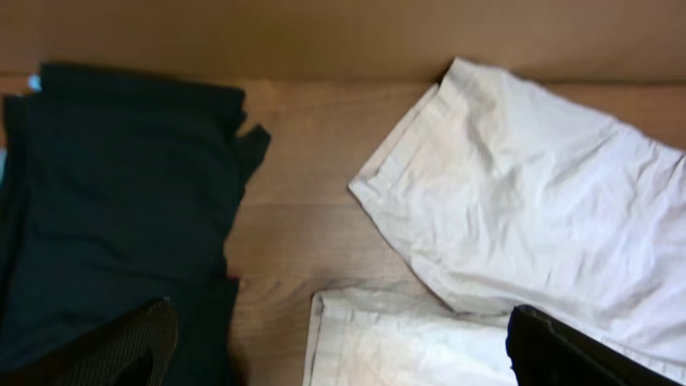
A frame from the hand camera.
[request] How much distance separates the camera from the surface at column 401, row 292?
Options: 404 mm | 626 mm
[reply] 404 mm
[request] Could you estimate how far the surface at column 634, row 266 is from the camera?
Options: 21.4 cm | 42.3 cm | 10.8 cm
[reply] 42.3 cm
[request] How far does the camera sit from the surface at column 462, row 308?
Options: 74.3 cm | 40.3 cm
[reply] 40.3 cm
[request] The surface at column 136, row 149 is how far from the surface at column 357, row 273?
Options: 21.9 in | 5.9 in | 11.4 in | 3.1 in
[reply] 11.4 in
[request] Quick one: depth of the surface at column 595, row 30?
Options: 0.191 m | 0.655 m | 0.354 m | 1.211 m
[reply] 0.354 m
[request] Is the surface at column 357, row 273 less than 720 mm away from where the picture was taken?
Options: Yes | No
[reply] Yes
